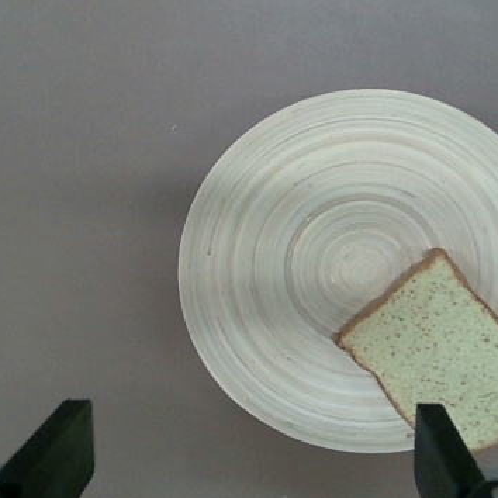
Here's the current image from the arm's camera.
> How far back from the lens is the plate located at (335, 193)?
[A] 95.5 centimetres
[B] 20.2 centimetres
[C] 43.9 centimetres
C
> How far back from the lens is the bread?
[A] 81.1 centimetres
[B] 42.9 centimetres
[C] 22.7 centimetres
B
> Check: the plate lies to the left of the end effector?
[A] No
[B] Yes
A
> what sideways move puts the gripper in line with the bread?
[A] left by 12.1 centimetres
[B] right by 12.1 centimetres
B
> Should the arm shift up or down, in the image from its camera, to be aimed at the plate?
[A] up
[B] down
A
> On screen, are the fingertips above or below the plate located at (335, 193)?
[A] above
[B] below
B
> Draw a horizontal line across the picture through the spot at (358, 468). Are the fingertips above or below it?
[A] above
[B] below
A
